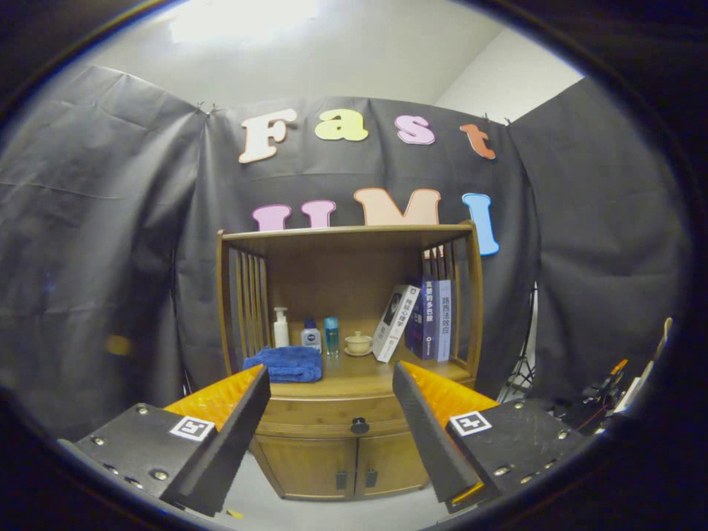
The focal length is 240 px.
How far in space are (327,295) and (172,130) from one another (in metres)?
1.068

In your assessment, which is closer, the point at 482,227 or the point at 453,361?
the point at 453,361

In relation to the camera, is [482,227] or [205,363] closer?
[205,363]

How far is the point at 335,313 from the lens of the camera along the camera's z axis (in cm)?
78.4

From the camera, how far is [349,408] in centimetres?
41.3

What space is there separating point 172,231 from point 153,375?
60.8cm

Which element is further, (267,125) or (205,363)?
(267,125)

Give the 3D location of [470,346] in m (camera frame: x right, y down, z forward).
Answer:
(0.272, 0.206, 0.478)

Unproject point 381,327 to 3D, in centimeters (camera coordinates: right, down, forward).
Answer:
(8.9, 21.9, 73.1)

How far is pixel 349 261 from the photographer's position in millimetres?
807

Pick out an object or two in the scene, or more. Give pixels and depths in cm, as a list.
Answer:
- countertop [363,380]: 49.9 cm
- folded blue towel [286,364]: 47.9 cm
- dark round knob [359,425]: 38.3 cm
- white pump bottle [281,328]: 68.8 cm

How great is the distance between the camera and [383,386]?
0.460 metres

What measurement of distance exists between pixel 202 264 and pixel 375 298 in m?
0.632

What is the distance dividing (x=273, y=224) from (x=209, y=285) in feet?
1.149

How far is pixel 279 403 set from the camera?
15.76 inches

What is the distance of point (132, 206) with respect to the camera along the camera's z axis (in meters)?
0.500

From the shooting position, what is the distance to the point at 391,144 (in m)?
0.971

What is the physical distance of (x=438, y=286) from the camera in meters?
0.609
